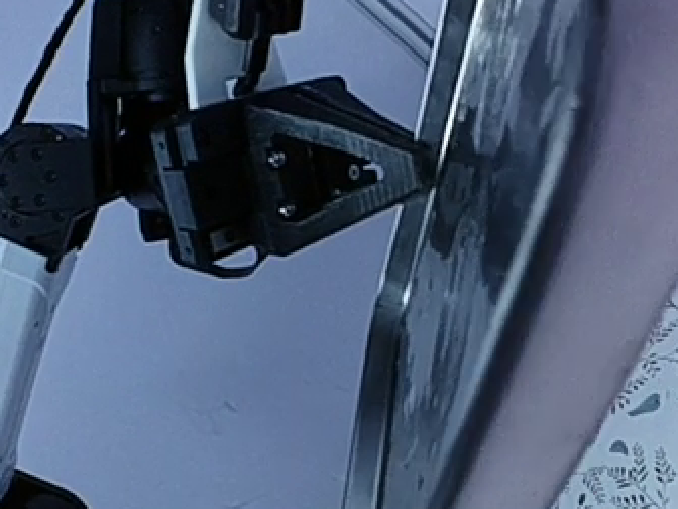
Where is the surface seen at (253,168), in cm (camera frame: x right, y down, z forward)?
(-3.5, -3.5, 27.8)

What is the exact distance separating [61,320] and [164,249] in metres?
0.128

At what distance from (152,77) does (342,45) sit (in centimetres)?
43.4

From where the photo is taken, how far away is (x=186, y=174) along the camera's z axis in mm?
271

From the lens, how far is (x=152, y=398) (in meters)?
0.678

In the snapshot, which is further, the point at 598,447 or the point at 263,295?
the point at 263,295

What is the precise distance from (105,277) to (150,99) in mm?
358

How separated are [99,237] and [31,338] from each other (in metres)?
0.317

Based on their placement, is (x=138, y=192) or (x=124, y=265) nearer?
(x=138, y=192)

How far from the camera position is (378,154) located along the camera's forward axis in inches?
9.58

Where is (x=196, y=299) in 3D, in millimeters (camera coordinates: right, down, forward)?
(-144, 46, 689)

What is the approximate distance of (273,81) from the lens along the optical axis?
0.303 metres

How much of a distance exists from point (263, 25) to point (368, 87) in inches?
19.16

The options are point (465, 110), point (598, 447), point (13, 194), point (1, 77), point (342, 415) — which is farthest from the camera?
point (342, 415)

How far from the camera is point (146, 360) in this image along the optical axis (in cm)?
67.6

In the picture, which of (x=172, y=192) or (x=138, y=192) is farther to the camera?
(x=138, y=192)

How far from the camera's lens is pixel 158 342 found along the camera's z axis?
2.228ft

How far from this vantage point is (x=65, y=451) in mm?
653

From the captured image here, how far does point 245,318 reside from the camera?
2.307 feet

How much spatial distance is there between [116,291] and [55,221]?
340mm

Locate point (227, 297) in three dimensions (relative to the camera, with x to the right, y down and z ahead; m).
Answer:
(-0.114, 0.044, 0.697)

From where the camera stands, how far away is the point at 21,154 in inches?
13.09

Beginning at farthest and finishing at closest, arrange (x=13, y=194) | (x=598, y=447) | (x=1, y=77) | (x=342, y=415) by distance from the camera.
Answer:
(x=342, y=415) → (x=1, y=77) → (x=598, y=447) → (x=13, y=194)
